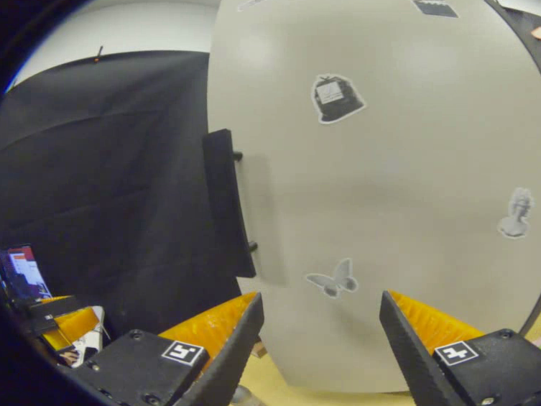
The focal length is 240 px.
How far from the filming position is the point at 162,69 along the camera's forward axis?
0.765 meters

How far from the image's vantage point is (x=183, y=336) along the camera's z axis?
8.9cm

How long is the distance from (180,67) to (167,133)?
375 millimetres

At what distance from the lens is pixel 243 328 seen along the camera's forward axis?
105mm

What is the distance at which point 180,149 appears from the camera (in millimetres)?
815

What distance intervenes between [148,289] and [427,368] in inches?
38.74

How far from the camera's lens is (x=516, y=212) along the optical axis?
0.094 metres

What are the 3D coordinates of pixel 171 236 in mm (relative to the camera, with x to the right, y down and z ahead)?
(-362, 132, 767)

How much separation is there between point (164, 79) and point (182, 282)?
92.4 centimetres

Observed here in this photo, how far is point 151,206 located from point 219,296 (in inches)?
18.01

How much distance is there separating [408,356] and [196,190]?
2.573ft

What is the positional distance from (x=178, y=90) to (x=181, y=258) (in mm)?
774

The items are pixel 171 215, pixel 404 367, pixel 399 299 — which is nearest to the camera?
pixel 404 367

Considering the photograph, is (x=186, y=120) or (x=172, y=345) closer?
(x=172, y=345)

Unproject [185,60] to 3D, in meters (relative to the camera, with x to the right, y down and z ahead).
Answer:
(-0.445, -0.739, 0.829)

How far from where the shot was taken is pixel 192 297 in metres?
0.723

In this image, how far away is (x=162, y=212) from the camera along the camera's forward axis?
2.590 feet

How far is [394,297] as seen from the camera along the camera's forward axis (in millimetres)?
116

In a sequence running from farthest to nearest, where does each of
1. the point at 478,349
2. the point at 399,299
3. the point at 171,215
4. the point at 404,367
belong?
the point at 171,215 > the point at 399,299 > the point at 404,367 > the point at 478,349

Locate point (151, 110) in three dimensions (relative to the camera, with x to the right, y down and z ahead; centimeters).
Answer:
(-50.9, -41.9, 78.2)

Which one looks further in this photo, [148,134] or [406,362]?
[148,134]

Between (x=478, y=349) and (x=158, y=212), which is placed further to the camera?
(x=158, y=212)

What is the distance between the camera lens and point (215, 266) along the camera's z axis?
2.607ft
